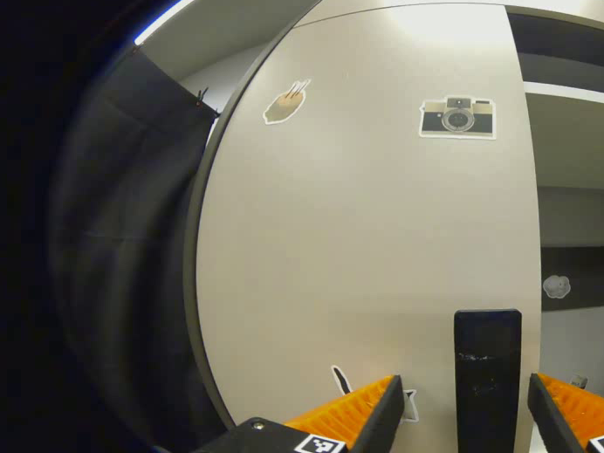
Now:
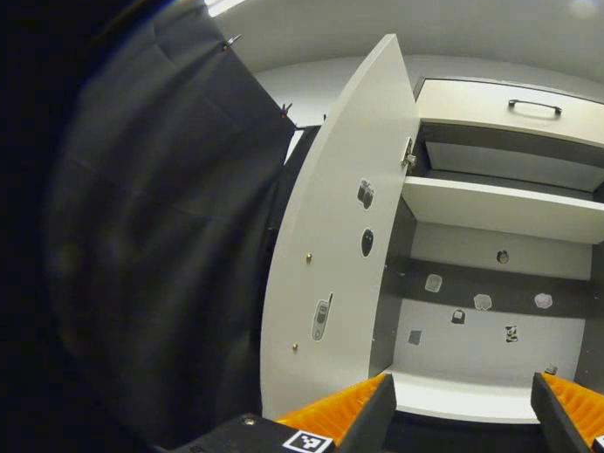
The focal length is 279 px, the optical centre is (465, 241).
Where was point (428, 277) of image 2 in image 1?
hidden
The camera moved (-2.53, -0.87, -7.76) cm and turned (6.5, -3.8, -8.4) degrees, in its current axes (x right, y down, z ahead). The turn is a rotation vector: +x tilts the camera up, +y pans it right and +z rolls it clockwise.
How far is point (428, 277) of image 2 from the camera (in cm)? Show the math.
Match in image 1: hidden, so can't triangulate
Estimated depth ≈ 30.5 cm
